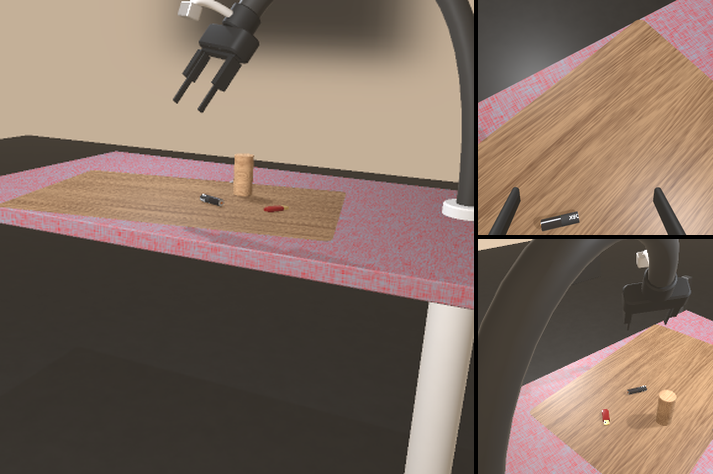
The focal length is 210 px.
The scene depth at the battery near (559,221) is 26.8 cm.
Judging by eye, point (573,22) is 123.2 cm from the camera.
The distance from the camera to point (576,153) is 31.1 cm.
Between point (479,182) and point (624,95), the one lying at greater depth is point (624,95).
Measured from the camera, the closer of point (479,60) and point (626,194) is point (626,194).
